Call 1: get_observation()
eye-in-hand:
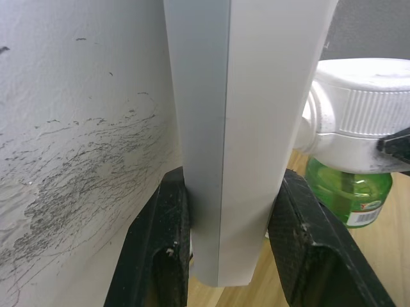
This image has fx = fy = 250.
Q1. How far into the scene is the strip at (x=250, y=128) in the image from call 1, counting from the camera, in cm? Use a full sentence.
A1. As far as I can tell, the strip at (x=250, y=128) in the image from call 1 is 5.9 centimetres from the camera.

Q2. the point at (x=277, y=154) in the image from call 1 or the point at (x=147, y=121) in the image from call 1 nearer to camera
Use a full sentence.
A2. Between the point at (x=277, y=154) in the image from call 1 and the point at (x=147, y=121) in the image from call 1, the one more in the foreground is the point at (x=277, y=154) in the image from call 1.

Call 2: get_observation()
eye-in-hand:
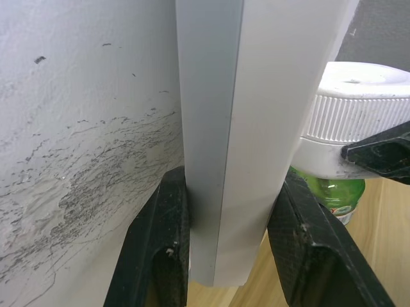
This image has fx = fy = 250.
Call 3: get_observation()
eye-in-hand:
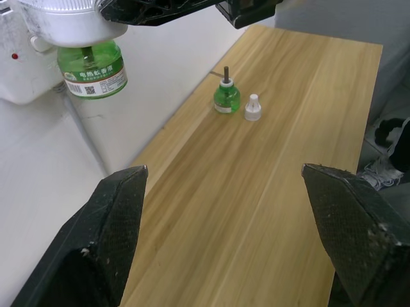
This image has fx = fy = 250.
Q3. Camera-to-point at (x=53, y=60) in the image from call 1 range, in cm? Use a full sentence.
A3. In camera coordinates, the point at (x=53, y=60) in the image from call 1 has a depth of 7.2 centimetres.

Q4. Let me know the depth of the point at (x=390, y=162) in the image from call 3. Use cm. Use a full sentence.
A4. The camera sees the point at (x=390, y=162) in the image from call 3 at a depth of 90.2 centimetres.

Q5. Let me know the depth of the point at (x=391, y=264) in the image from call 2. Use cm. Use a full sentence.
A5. The point at (x=391, y=264) in the image from call 2 appears at a camera distance of 32.4 centimetres.

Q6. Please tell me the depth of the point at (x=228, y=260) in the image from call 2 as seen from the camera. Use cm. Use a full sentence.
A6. Seen from the camera, the point at (x=228, y=260) in the image from call 2 lies at a depth of 9.5 centimetres.

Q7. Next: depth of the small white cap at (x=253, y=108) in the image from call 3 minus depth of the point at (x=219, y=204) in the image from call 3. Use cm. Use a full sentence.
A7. The distance from the camera to the small white cap at (x=253, y=108) in the image from call 3 minus the distance to the point at (x=219, y=204) in the image from call 3 comes out to 8.7 centimetres.

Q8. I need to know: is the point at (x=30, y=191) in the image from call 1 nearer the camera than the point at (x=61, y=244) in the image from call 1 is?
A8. yes

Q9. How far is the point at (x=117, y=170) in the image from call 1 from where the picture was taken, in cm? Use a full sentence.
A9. The z-distance from the camera to the point at (x=117, y=170) in the image from call 1 is 11.1 centimetres.

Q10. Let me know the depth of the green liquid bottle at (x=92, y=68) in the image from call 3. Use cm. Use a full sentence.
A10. The green liquid bottle at (x=92, y=68) in the image from call 3 sits 17.2 centimetres from the camera.

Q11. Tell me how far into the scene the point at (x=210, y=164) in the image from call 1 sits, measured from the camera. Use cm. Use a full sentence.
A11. Seen from the camera, the point at (x=210, y=164) in the image from call 1 lies at a depth of 6.4 centimetres.

